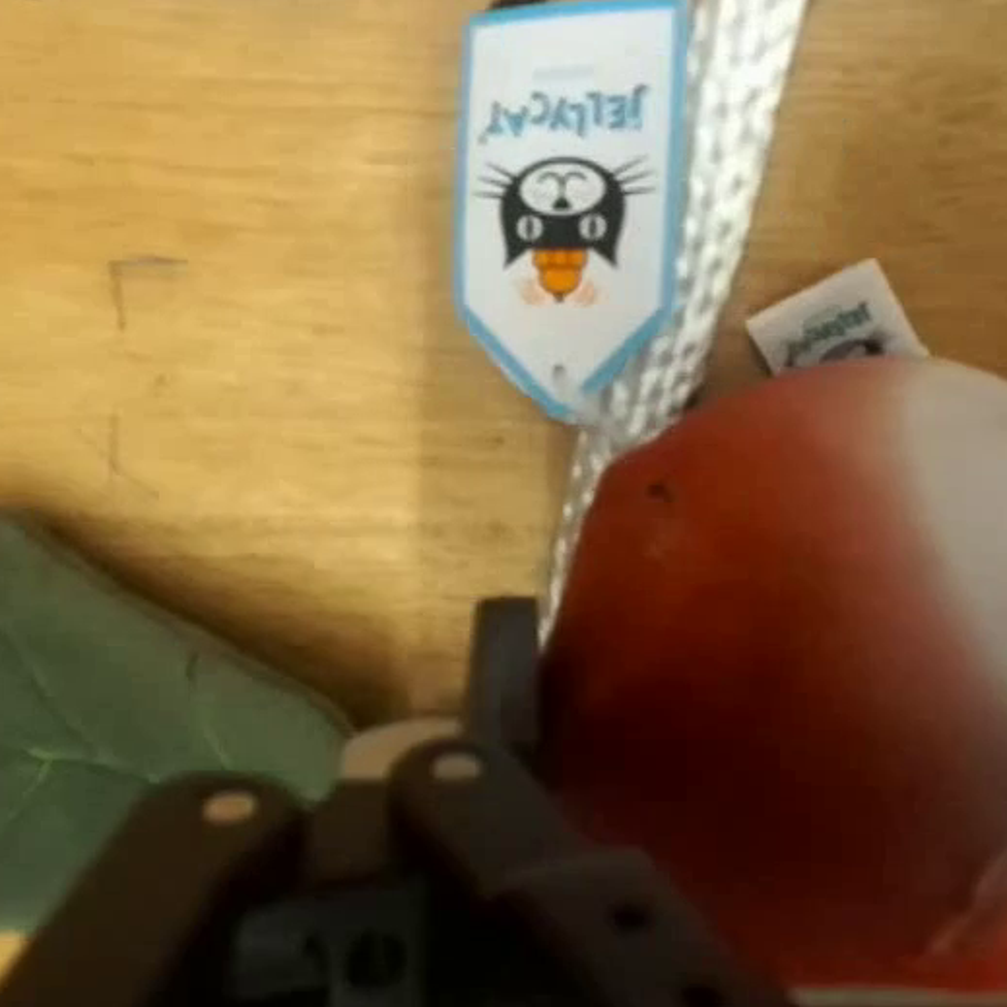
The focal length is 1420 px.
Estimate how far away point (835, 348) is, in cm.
19.3
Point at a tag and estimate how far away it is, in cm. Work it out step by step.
Location: (571, 142)
Edge pixels: (561, 418), (575, 3)
Size in pixels = sqrt((575 - 561)^2 + (418 - 3)^2) = 415 px
Actual size ≈ 5.3 cm
Depth = focal length * actual size / size in pixels = 1420 * 5.3 / 415 = 18.1 cm
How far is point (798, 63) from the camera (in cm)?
18.3
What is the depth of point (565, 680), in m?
0.153
